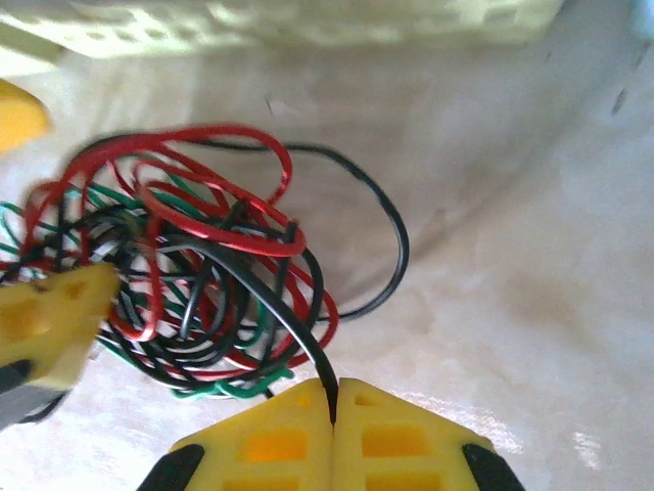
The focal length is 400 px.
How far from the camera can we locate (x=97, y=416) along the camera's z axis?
0.200 m

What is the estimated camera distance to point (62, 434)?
0.209 metres

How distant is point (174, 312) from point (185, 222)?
0.061 meters

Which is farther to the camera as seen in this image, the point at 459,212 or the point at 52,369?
the point at 459,212

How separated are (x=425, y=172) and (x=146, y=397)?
161mm

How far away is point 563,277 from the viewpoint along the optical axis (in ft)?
0.417

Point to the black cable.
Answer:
(405, 237)

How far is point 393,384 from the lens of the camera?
0.148 metres

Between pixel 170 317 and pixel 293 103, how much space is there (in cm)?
9.4

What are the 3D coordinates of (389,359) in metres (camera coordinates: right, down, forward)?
(0.023, 0.040, 0.148)

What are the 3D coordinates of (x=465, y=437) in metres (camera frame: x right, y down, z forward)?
(0.023, 0.031, 0.066)

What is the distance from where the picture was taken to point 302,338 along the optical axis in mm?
86

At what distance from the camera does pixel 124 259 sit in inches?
5.04

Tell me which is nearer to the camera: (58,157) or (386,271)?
(386,271)

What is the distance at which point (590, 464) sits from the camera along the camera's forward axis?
12.7 cm

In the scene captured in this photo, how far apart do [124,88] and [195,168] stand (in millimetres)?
75

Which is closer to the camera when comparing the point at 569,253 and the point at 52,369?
the point at 52,369

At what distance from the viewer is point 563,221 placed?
126 millimetres
